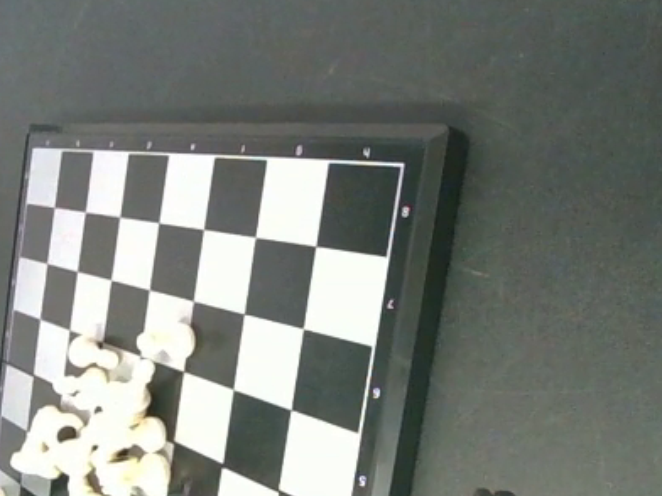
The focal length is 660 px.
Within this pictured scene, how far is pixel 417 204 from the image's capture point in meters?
0.225

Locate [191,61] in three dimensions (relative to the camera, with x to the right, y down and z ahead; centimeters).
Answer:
(-6.8, -9.1, 32.8)

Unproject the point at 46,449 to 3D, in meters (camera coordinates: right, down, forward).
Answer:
(-0.152, 0.108, 0.342)

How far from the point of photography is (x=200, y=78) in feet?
1.060

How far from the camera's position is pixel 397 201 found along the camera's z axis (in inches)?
9.04

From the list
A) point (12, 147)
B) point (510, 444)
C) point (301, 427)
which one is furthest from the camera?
point (12, 147)

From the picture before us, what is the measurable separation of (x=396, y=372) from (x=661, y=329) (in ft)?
0.271

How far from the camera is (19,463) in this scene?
33.5 centimetres

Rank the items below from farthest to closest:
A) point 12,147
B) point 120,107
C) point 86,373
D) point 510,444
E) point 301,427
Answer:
point 12,147 → point 120,107 → point 86,373 → point 301,427 → point 510,444

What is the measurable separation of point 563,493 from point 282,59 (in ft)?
0.668

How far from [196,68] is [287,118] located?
70 mm

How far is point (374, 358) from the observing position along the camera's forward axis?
22.9cm

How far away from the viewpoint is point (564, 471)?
200 millimetres

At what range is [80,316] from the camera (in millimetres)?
341

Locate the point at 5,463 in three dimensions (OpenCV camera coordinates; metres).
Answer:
(-0.191, 0.126, 0.375)

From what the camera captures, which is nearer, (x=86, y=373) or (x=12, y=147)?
(x=86, y=373)

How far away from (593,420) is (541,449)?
0.063 feet

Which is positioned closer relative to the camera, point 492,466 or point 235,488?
point 492,466

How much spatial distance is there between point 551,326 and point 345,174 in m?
0.090

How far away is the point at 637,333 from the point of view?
0.633ft

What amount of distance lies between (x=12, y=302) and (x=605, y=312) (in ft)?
1.080

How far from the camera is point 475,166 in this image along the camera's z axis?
0.230m

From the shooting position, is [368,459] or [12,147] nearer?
[368,459]
